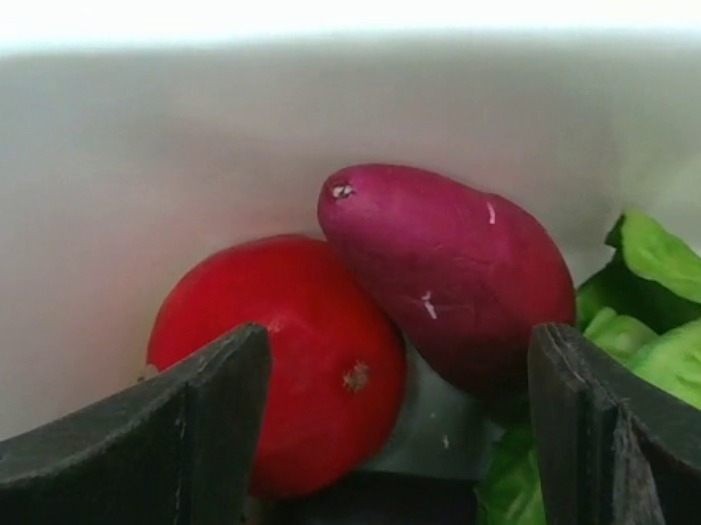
The approach depth from the fingertips to the purple sweet potato at <451, 256> is about 1.5 centimetres.
The lateral shift required before the jaws line up with the purple sweet potato at <451, 256> is 1.2 centimetres right.
